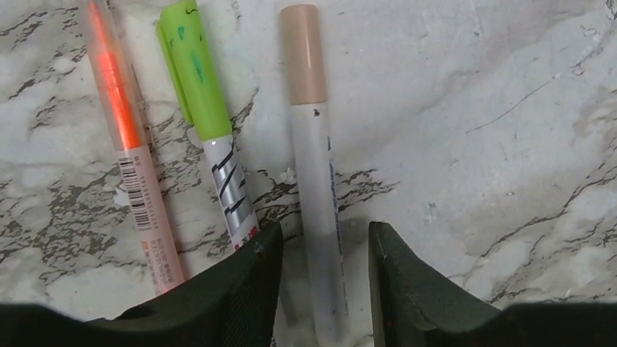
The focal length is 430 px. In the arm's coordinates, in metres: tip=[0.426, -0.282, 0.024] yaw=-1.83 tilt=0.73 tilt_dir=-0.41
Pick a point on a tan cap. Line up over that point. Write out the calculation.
Tan cap: at (298, 17)
Going straight down, the gripper lands at: (326, 230)
Offset right in the picture: about -0.008 m
Offset up in the picture: about 0.070 m
Picture right, in the arm's axes = (cos(yaw), sin(yaw)) = (cos(-1.83), sin(-1.83)) = (-0.256, -0.967)
Picture up, in the arm's axes = (-sin(yaw), cos(yaw)) = (0.967, -0.256)
Move = offset right * picture right + offset up * picture up = -0.008 * (-0.256, -0.967) + 0.070 * (0.967, -0.256) = (0.070, -0.010) m
Target = tip + move = (0.426, -0.282) + (0.070, -0.010) = (0.496, -0.292) m
Length of the move = sqrt(0.070^2 + (-0.010)^2) = 0.071 m
Lined up before the move (within 0.02 m)? 0.071 >= 0.02, so no
